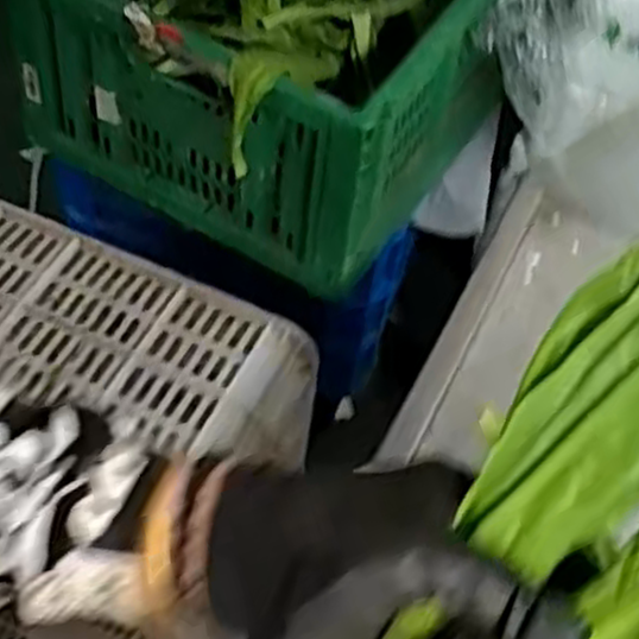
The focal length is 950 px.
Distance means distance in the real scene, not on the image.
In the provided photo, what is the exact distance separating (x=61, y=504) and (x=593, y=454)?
0.190 m

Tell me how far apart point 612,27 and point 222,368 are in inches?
19.03

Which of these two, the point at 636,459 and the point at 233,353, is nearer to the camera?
the point at 636,459

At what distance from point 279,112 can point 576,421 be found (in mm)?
532

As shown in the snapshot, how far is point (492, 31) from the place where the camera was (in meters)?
0.920

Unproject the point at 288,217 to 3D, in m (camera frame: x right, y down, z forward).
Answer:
(-0.030, -0.096, 0.891)

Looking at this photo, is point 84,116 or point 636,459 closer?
point 636,459

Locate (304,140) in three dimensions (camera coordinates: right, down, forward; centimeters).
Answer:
(-1.3, -15.3, 80.8)

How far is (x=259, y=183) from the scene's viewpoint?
2.905 feet

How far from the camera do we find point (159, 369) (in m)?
0.875

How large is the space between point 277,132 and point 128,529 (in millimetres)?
537

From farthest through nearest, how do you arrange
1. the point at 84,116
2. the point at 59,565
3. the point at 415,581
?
1. the point at 84,116
2. the point at 59,565
3. the point at 415,581

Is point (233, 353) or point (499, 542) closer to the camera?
point (499, 542)

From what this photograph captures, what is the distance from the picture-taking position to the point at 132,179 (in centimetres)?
98.5

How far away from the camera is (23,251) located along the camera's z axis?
3.118ft

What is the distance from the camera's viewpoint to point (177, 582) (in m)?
0.346

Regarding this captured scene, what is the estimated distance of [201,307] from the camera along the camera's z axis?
922 millimetres

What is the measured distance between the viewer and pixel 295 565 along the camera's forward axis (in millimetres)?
333

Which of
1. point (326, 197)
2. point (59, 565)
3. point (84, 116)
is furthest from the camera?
point (84, 116)

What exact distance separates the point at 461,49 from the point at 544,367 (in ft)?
2.073

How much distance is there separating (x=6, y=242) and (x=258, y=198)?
0.882ft

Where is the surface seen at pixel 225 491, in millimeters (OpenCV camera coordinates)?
(-35, 63, 348)

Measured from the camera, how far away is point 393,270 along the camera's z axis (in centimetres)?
107.1
